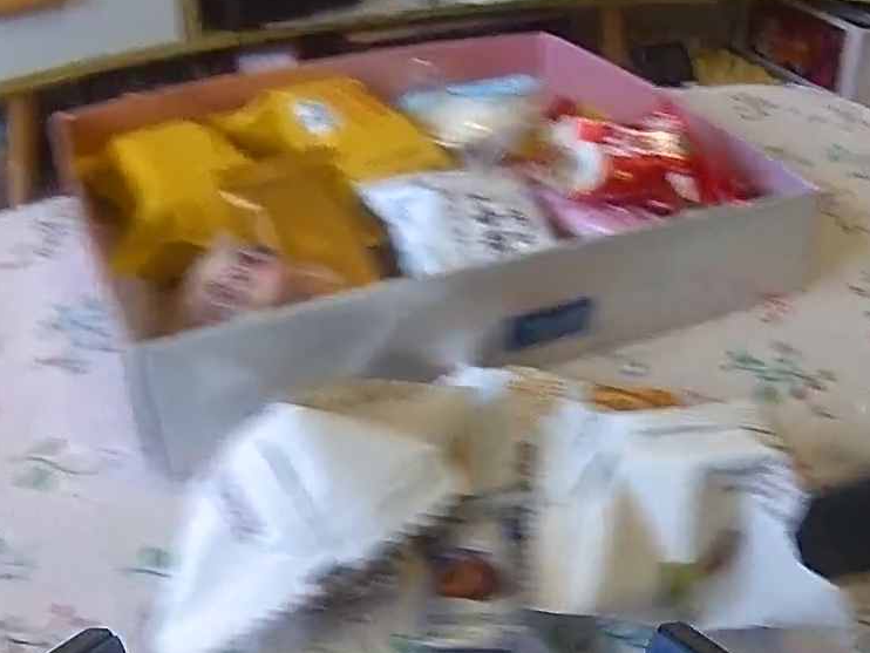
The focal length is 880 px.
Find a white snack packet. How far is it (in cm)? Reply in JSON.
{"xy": [301, 497], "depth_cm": 18.6}
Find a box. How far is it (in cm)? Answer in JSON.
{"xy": [868, 58], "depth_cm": 128.4}
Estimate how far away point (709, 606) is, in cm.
19.0
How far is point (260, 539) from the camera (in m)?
0.187
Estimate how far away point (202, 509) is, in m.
0.193
